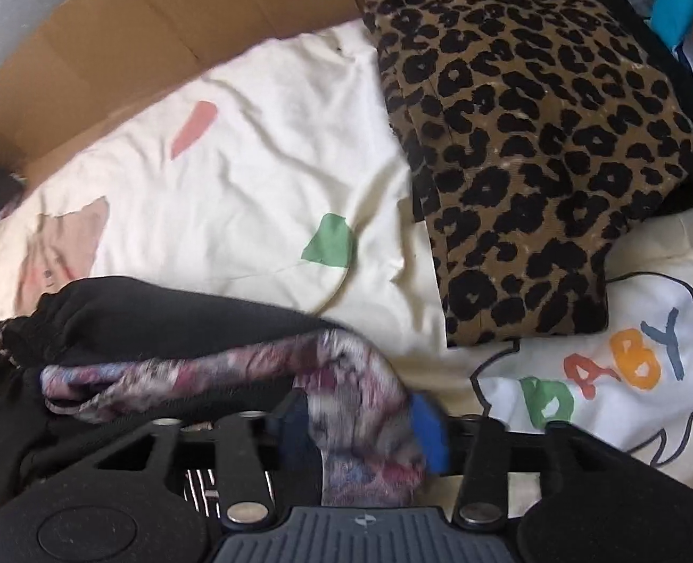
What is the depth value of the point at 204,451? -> 7.7 cm
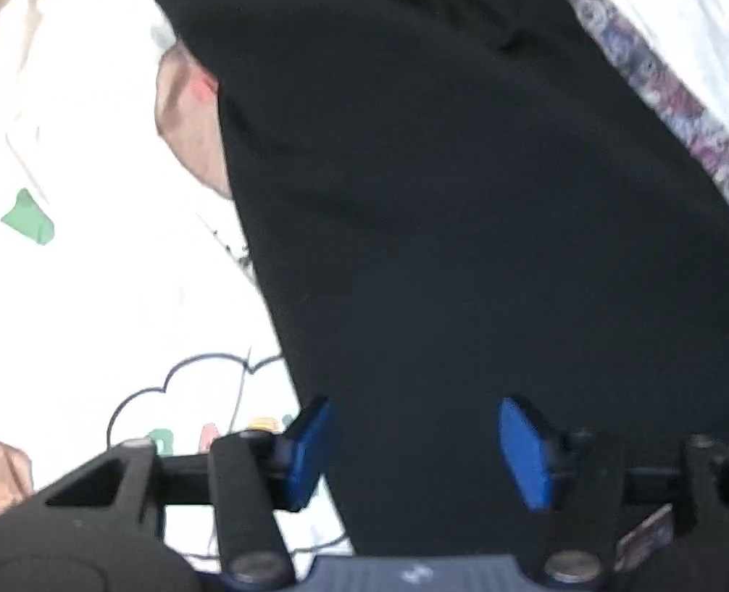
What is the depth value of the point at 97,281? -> 32.6 cm
